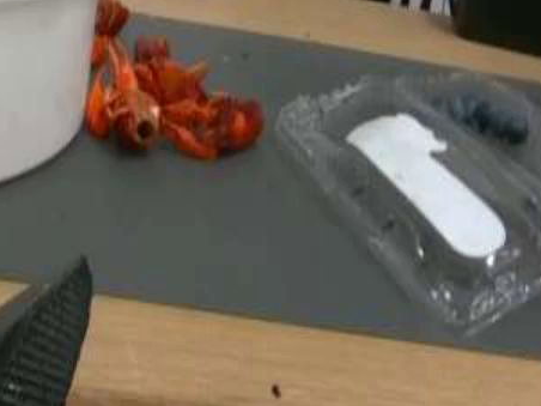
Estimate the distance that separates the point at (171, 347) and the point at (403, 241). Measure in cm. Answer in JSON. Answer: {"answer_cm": 14.0}
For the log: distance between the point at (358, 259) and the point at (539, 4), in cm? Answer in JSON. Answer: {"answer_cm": 50.7}
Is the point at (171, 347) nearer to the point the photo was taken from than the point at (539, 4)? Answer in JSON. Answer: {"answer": true}
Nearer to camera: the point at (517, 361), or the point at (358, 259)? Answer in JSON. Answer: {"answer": "point at (517, 361)"}
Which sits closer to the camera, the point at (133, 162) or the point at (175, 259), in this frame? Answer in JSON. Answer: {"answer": "point at (175, 259)"}
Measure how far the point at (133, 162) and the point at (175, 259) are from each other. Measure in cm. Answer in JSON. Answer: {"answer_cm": 8.8}
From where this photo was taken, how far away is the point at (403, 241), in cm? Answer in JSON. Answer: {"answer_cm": 32.5}
